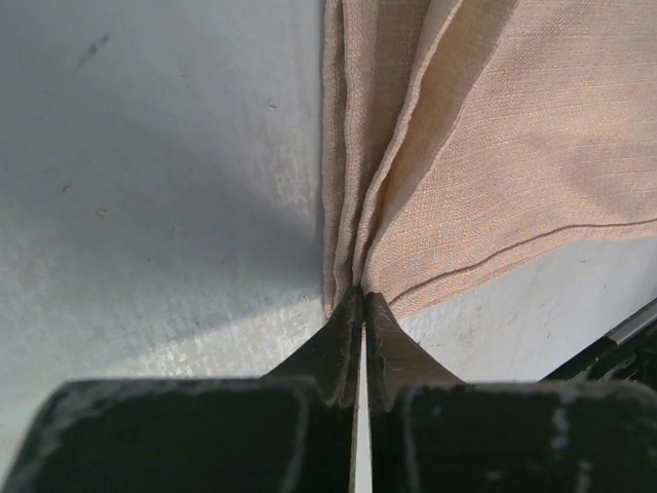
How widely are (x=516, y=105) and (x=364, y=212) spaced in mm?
67

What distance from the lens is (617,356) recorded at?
37.7 cm

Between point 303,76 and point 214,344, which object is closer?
point 303,76

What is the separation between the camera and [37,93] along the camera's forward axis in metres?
0.086

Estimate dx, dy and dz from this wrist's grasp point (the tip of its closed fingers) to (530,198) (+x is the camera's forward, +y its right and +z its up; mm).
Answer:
(28, 71, 38)

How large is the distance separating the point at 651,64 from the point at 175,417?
217 mm

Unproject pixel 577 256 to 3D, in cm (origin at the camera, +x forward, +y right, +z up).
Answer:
(24.3, 14.4, -0.6)

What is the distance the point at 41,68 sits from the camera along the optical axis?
0.085 meters

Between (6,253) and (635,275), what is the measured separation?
0.374 m

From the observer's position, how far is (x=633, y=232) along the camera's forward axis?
216 millimetres

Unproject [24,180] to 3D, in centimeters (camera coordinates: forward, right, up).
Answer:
(9.3, -6.0, 1.3)

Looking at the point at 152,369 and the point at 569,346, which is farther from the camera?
the point at 569,346

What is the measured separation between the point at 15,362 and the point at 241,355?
59 millimetres

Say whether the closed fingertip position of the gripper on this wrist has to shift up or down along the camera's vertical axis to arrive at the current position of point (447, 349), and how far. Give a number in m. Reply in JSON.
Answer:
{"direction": "down", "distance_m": 0.034}

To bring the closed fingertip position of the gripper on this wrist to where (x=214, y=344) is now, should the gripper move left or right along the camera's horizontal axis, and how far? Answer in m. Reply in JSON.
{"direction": "left", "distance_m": 0.048}

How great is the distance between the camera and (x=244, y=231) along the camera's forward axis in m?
0.123

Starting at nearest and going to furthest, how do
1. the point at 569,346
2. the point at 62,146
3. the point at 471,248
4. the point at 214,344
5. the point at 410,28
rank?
the point at 62,146 → the point at 410,28 → the point at 214,344 → the point at 471,248 → the point at 569,346

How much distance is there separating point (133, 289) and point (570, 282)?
243 millimetres

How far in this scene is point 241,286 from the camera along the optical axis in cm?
13.2

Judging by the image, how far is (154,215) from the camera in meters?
0.109

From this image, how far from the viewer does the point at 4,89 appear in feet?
0.275

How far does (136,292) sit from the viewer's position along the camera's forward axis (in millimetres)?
117

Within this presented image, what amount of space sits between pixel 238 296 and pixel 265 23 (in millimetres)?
74

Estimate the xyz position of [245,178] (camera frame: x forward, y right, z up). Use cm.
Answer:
(11.6, -2.1, 1.7)

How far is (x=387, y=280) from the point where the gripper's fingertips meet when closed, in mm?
13

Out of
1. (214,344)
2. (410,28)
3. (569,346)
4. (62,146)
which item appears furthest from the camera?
(569,346)

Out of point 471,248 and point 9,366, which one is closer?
point 9,366
